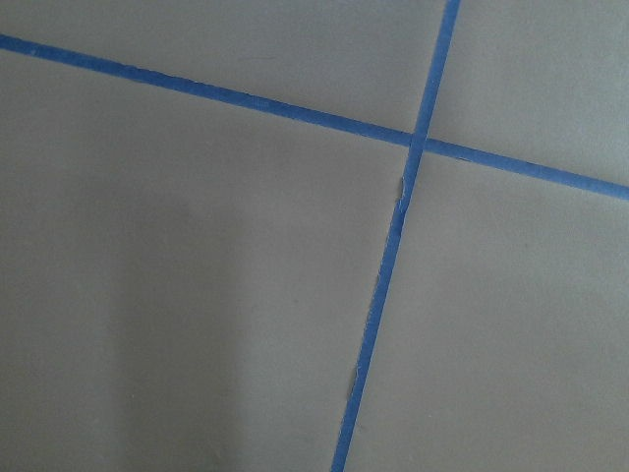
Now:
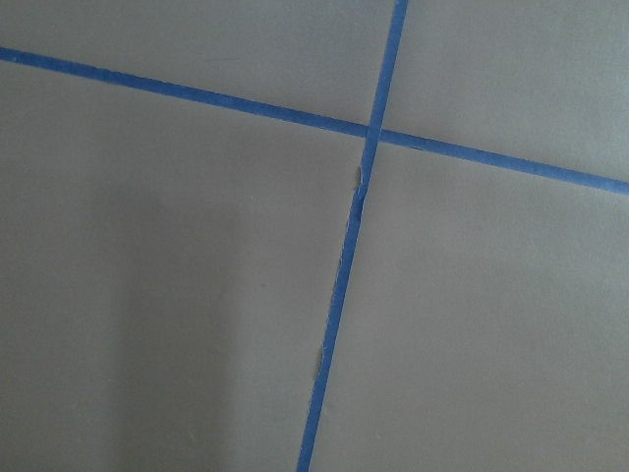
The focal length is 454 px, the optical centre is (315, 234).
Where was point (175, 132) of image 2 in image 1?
[206, 136]
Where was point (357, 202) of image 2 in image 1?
[398, 215]
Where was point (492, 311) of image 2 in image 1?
[535, 332]
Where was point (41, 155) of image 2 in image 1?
[62, 158]
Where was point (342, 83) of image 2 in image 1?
[386, 87]
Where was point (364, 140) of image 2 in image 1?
[407, 149]
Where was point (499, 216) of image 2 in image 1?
[547, 234]
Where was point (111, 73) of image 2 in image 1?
[138, 70]
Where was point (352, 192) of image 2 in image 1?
[393, 204]
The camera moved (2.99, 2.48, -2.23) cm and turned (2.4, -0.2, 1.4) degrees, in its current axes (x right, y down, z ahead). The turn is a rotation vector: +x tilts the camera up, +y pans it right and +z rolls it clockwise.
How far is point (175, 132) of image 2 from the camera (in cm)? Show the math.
Same point in image 1: (206, 136)
Lens distortion: small
Without the rotation = (206, 136) rotated by (-2.4, 0.2, -1.4) degrees = (206, 158)
Shift in x = 206 - 175 = 31 px
Pixels from centre = 206 - 315 = -109 px
Depth = (focal length × move right - pixels from centre × move ahead) / shift = (454 × 2.99 - (-109) × (-2.23)) / 31 = (1357.46 - 243.07) / 31 = 1114.39 / 31 = 35.9 cm
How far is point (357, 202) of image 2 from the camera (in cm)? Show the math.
Same point in image 1: (398, 215)
Lens distortion: small
Without the rotation = (398, 215) rotated by (-2.4, 0.2, -1.4) degrees = (399, 232)
Shift in x = 399 - 357 = 42 px
Pixels from centre = 399 - 315 = 84 px
Depth = (focal length × move right - pixels from centre × move ahead) / shift = (454 × 2.99 - 84 × (-2.23)) / 42 = (1357.46 - (-187.32)) / 42 = 1544.78 / 42 = 36.8 cm
